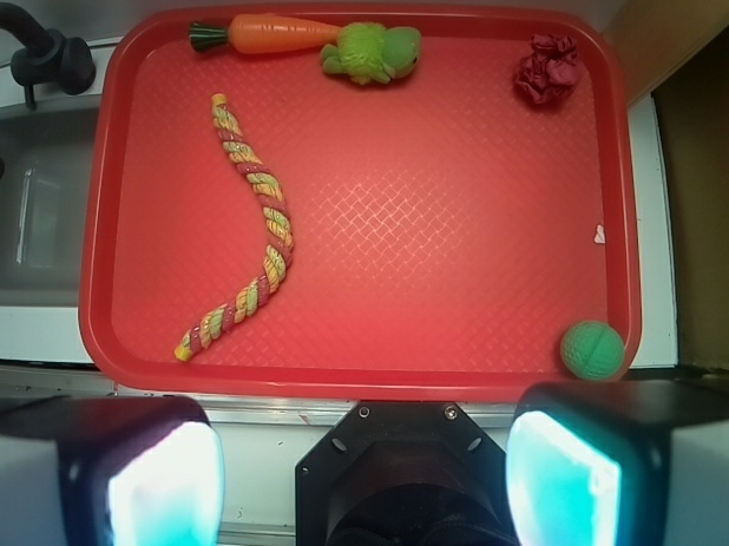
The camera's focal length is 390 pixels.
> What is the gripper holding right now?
Nothing, it's empty.
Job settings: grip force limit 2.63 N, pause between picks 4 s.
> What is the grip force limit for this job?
2.63 N
> dist the green ball seen at <593, 350> to the surface at <324, 251>, in inches? Digits only.
8.2
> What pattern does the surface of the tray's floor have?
It has a fine raised woven or crosshatched texture.
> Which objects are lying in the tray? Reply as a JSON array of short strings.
["toy carrot", "green fuzzy toy animal", "crumpled dark red ball", "twisted multicoloured rope-like stick", "green ball", "small white scrap"]
